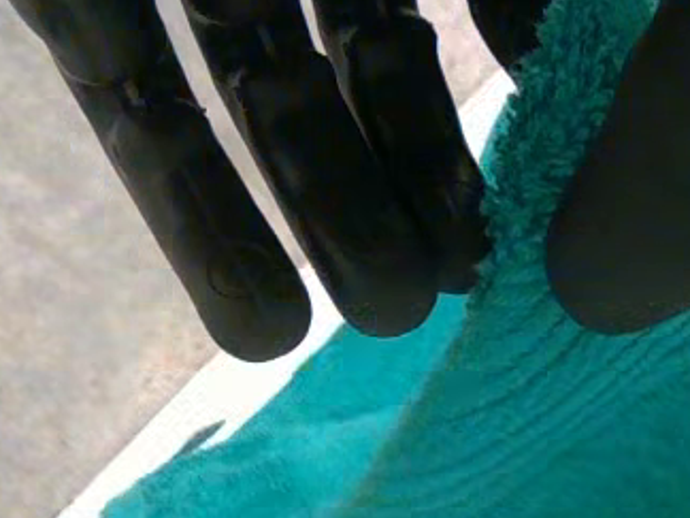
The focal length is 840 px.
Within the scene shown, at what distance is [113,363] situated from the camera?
633 mm

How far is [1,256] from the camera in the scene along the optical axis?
0.61m

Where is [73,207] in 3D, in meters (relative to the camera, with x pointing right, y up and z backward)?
(-0.186, 0.034, -0.627)

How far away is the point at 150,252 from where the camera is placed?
645mm

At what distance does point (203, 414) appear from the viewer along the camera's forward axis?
551 millimetres

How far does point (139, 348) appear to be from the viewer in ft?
2.10

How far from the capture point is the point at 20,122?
617 mm

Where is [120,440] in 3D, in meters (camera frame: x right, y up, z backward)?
(-0.162, -0.133, -0.631)

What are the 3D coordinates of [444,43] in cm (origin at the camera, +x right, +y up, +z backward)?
(8.7, 18.4, -73.7)

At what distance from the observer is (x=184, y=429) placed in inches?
21.79

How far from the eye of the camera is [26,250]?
2.018 ft

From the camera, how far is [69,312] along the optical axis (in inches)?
24.52
